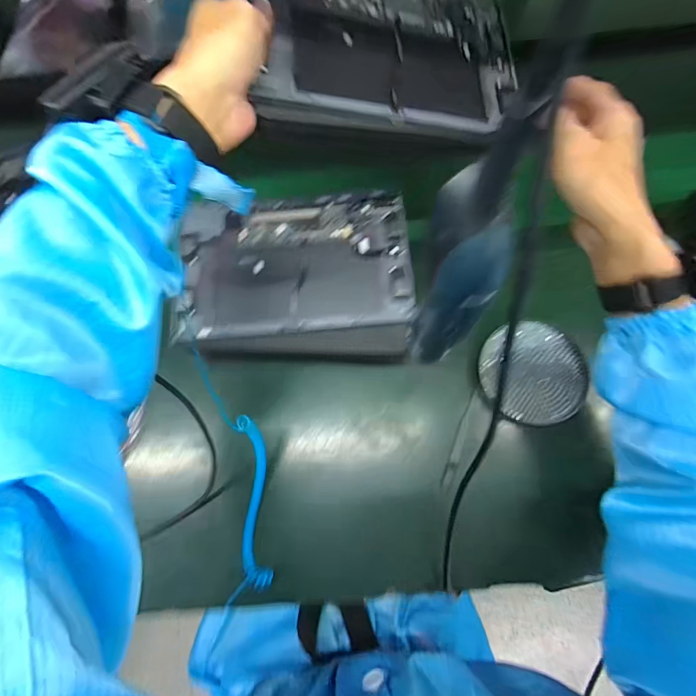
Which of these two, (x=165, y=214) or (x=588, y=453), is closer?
(x=165, y=214)

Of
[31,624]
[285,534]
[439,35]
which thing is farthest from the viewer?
[285,534]

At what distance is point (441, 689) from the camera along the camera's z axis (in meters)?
0.268

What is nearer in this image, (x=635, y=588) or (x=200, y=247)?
(x=635, y=588)

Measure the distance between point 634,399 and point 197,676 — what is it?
62.3 cm

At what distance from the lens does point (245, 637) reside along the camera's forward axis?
488 millimetres

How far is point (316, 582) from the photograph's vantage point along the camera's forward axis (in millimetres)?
615

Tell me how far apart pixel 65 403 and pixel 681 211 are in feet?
2.094

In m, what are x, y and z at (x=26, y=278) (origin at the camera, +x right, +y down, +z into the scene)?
(-0.163, -0.036, 0.191)

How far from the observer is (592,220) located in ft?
0.949

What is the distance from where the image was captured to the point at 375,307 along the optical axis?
0.394 metres

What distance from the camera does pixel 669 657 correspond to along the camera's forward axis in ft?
0.738

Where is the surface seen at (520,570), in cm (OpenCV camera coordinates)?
(21.4, 27.5, 46.5)

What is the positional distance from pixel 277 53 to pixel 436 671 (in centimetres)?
49.6

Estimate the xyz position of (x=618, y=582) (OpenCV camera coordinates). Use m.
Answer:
(0.197, 0.171, 0.273)

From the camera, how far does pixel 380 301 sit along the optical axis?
39.5cm

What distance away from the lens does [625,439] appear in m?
0.315

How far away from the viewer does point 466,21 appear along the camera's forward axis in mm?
366

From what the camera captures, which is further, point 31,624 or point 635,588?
point 635,588

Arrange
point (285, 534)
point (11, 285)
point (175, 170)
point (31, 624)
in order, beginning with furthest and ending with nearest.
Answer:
point (285, 534), point (175, 170), point (11, 285), point (31, 624)

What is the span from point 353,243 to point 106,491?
1.067 ft

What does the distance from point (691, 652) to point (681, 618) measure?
18 millimetres

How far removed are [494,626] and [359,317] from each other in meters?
1.036
